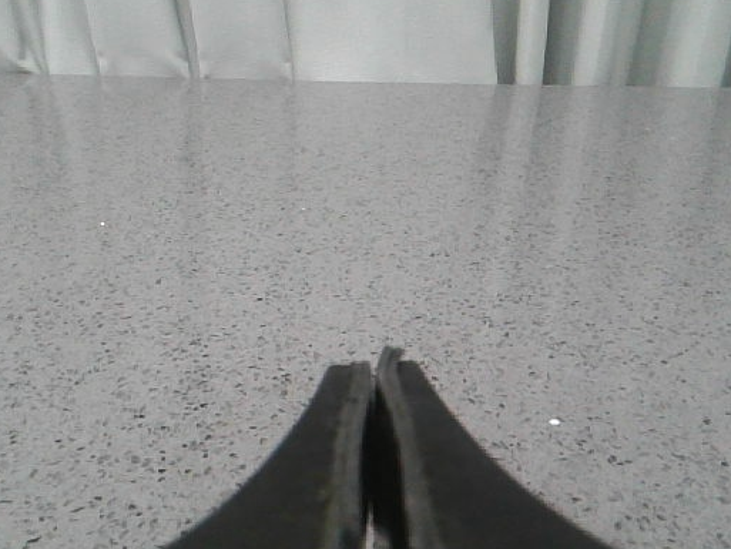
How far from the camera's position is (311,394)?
9.57 inches

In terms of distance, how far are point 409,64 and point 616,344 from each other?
44.7 cm

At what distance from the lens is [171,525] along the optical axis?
193 millimetres

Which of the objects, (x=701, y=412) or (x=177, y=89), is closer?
(x=701, y=412)

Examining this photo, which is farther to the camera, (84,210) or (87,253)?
(84,210)

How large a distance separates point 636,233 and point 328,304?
0.174m

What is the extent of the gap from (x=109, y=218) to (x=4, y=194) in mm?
76

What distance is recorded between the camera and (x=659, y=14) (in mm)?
665

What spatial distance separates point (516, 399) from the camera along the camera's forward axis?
0.242 metres

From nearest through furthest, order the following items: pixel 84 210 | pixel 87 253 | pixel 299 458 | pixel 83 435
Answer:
pixel 299 458, pixel 83 435, pixel 87 253, pixel 84 210

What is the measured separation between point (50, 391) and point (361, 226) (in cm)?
17.5

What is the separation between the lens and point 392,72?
0.659 m

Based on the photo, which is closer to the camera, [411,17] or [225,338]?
[225,338]

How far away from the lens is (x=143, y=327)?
0.919ft

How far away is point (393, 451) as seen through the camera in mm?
95

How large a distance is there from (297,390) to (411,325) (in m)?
0.059

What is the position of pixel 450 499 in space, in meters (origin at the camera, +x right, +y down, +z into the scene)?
(0.009, 0.024, 0.077)

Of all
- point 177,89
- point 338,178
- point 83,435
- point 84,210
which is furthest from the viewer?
point 177,89

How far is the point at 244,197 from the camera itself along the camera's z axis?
402 millimetres

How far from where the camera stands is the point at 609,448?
221 mm

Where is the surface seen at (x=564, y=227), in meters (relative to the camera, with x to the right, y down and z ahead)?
(0.106, -0.025, 0.369)

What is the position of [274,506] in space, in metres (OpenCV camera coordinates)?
(-0.010, 0.024, 0.074)

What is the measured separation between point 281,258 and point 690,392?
183mm
